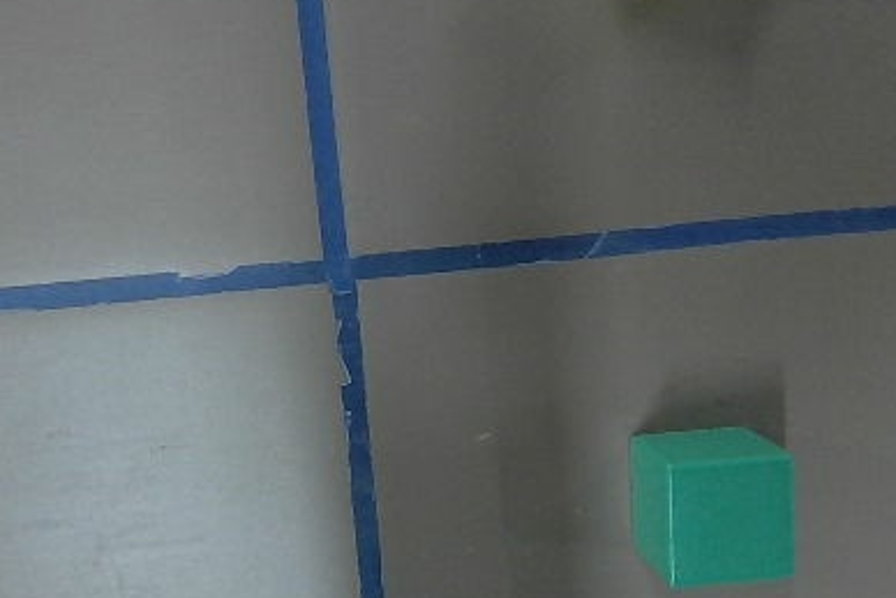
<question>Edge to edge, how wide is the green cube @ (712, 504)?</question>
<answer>2.5 inches wide.</answer>
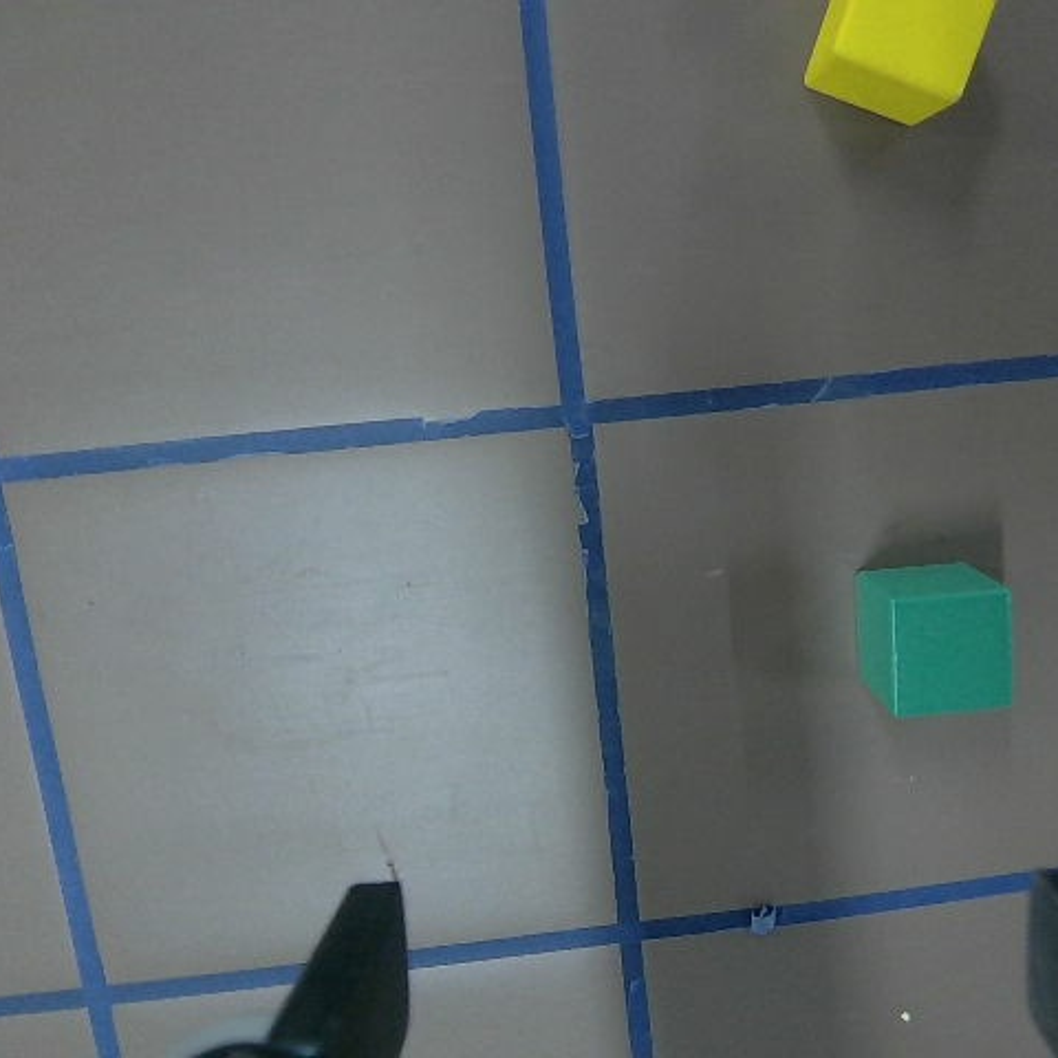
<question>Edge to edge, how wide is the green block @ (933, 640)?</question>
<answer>2.5 inches wide.</answer>
